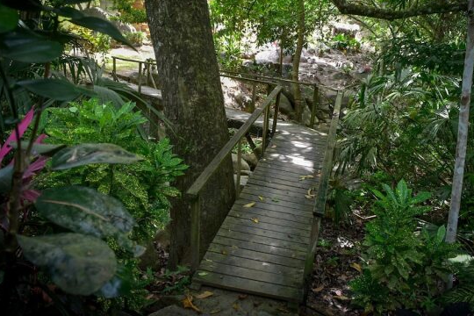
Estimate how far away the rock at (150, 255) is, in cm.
511.3
